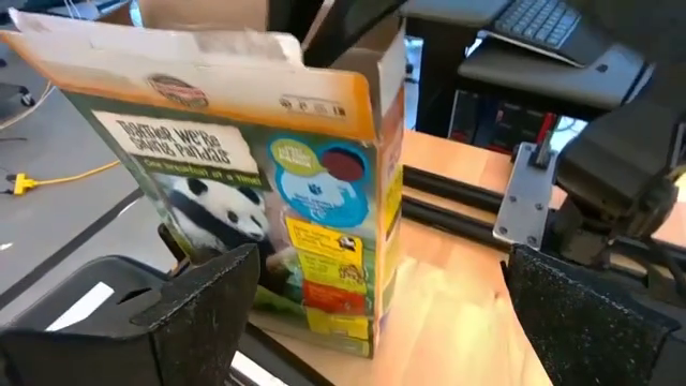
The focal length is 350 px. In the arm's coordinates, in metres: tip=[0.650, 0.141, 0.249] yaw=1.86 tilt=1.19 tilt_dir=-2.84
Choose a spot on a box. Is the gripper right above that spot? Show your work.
Box: at (253, 138)
Where the gripper would land: below the image
Offset right in the image ≈ -0.050 m
Offset up in the image ≈ 0.057 m
Image right, in the arm's axes = (cos(yaw), sin(yaw)) = (cos(1.86), sin(1.86)) = (-0.285, 0.958)
Image up, in the arm's axes = (-sin(yaw), cos(yaw)) = (-0.958, -0.285)
Move = offset right × image right + offset up × image up = -0.050 × (-0.285, 0.958) + 0.057 × (-0.958, -0.285) = (-0.040, -0.064) m
Target = tip + move = (0.650, 0.141) + (-0.040, -0.064) = (0.610, 0.077) m
Distance to move = √((-0.040)² + (-0.064)²) = 0.075 m
Lined up (within 0.02 m)? 0.075 ≥ 0.02, so no
